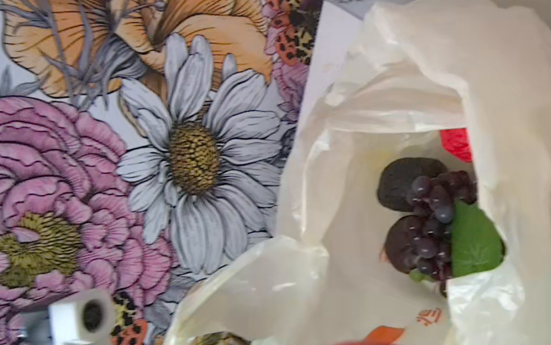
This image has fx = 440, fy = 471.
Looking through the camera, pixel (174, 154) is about 0.721 metres away.
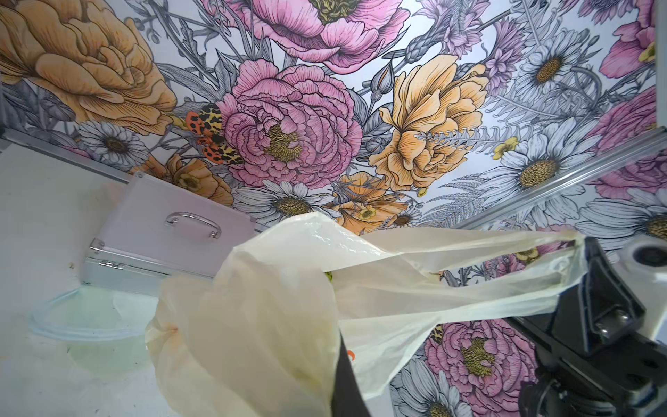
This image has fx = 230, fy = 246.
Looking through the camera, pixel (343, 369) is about 0.063 metres away.
